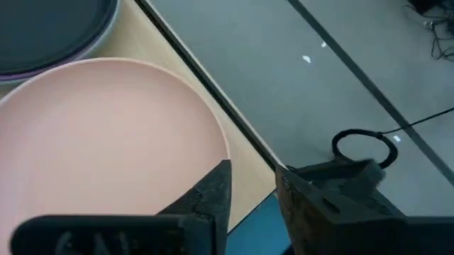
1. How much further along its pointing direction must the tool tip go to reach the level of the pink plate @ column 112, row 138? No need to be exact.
Looks like 11 cm.
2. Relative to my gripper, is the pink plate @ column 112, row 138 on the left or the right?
Left, I think.
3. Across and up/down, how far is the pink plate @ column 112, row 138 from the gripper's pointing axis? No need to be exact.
The gripper should go 13 cm to the left and 3 cm down.
